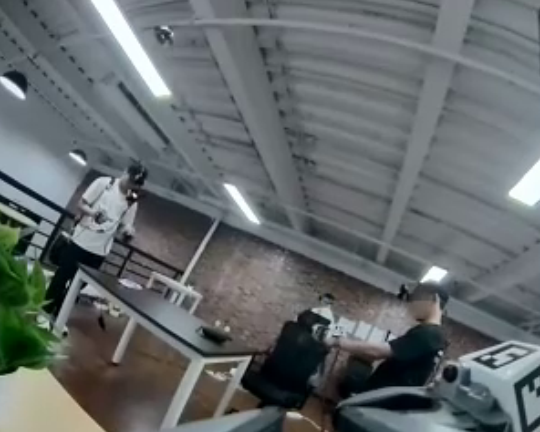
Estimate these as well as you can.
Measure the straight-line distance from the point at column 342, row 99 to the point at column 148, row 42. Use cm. 229.3 cm.
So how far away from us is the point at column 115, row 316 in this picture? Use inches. 133.3 in.
